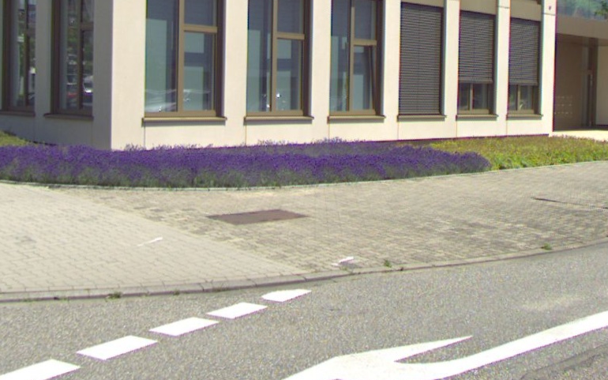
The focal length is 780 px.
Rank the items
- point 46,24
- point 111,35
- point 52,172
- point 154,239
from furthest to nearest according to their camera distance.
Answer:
point 46,24
point 111,35
point 52,172
point 154,239

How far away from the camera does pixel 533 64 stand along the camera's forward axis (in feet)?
85.4

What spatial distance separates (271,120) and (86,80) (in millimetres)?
4271

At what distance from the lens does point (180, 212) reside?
10.00m

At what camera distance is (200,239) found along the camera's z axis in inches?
339

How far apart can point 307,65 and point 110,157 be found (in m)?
7.65

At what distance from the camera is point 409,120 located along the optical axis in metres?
21.5

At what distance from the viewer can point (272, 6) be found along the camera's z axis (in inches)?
711

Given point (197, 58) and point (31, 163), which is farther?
point (197, 58)

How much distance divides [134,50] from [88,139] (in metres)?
2.04

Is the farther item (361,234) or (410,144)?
(410,144)

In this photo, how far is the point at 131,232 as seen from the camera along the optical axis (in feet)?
28.9

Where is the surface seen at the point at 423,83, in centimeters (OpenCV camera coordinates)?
(333, -289, 2211)

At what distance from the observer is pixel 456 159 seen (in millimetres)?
16173

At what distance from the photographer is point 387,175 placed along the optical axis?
578 inches

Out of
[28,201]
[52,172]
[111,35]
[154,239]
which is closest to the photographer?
[154,239]

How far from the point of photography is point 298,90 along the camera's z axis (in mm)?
19280

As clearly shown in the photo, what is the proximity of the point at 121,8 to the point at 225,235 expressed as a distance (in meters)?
7.66

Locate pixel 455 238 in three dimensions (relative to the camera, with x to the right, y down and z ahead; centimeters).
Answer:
(178, 53, 963)

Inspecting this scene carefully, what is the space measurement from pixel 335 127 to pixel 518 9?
9.11 metres

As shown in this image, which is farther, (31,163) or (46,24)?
(46,24)

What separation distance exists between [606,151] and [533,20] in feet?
22.6

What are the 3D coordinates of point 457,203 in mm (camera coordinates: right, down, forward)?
(2321, 180, 12305)
